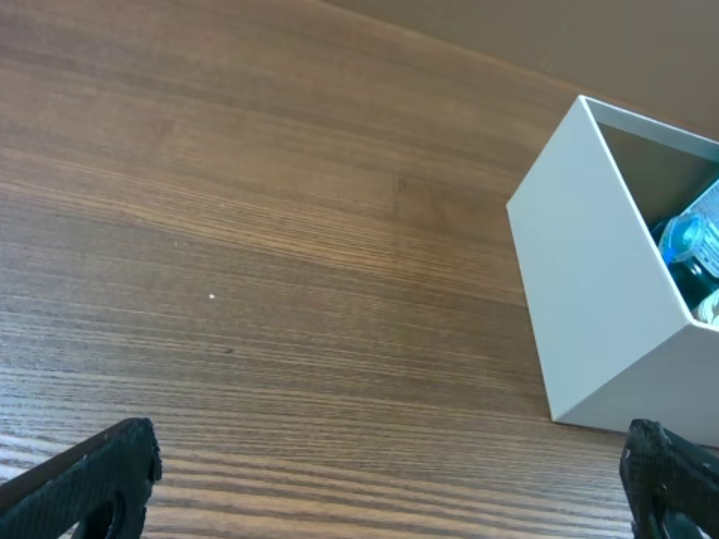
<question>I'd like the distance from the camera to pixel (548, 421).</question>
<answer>26.2 centimeters</answer>
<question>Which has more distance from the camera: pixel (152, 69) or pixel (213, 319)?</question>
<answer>pixel (152, 69)</answer>
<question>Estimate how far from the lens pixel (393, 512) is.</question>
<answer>21.2 centimeters</answer>
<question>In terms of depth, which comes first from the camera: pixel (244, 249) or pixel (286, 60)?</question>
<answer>pixel (244, 249)</answer>
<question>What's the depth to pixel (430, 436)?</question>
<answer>24.0 centimeters</answer>
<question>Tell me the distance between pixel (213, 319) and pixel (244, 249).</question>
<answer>5.1 centimeters</answer>
